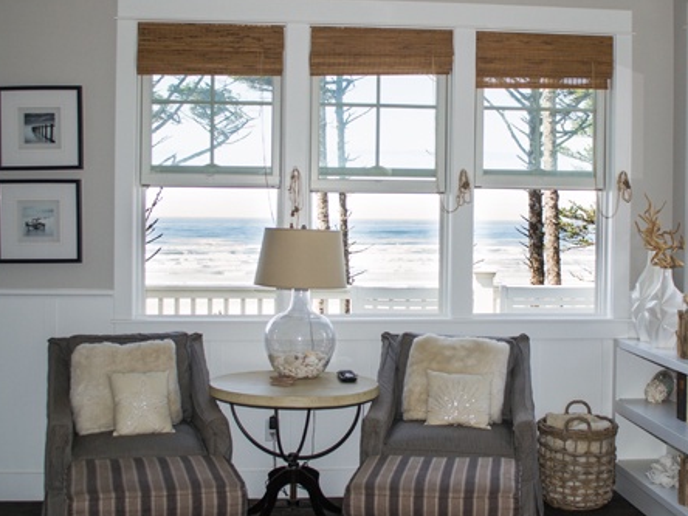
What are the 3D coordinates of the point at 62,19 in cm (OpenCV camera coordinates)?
(-140, -120, 437)

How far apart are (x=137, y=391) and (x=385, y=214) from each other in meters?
1.57

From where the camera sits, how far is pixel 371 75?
4.43 m

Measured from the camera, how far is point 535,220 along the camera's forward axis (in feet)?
15.0

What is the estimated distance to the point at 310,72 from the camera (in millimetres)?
4399

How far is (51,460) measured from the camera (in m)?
3.61

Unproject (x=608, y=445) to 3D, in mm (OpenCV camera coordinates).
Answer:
(1268, 899, 4081)

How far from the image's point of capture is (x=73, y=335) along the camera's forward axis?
4.33 meters

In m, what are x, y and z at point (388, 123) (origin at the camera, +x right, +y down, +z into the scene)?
(0.23, -0.71, 4.48)

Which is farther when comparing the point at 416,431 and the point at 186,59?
the point at 186,59

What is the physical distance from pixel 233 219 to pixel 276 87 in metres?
0.72

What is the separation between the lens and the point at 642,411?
164 inches

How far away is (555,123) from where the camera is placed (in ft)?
14.8

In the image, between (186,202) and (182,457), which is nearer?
(182,457)

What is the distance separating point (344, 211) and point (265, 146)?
0.53m

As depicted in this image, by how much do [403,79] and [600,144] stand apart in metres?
1.11

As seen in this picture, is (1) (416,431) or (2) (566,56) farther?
(2) (566,56)

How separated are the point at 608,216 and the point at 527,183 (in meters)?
0.47

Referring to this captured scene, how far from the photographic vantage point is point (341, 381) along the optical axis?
12.8ft

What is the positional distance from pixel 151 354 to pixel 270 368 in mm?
705

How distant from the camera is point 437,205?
14.9 feet
